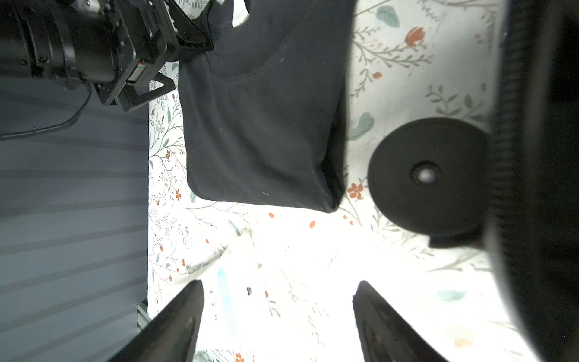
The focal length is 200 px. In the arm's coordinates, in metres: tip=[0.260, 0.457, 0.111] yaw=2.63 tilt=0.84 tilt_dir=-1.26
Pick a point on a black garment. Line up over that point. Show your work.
Black garment: pixel (260, 89)
Spot straight below the gripper: (350, 246)
Error right in the picture ≈ -0.076 m
Error up in the picture ≈ 0.138 m
Picture right, in the arm's axes = (cos(yaw), sin(yaw)) = (cos(2.63), sin(2.63)) = (-0.872, 0.490)
Picture up, in the arm's axes = (-sin(yaw), cos(yaw)) = (-0.490, -0.872)
Move = error right × picture right + error up × picture up = -0.076 × (-0.872, 0.490) + 0.138 × (-0.490, -0.872) = (-0.001, -0.158) m
New position = tip + move = (0.260, 0.457) + (-0.001, -0.158) = (0.259, 0.299) m
Length of the move = √((-0.001)² + (-0.158)²) = 0.158 m
Already lined up (within 0.02 m)? 0.158 ≥ 0.02, so no
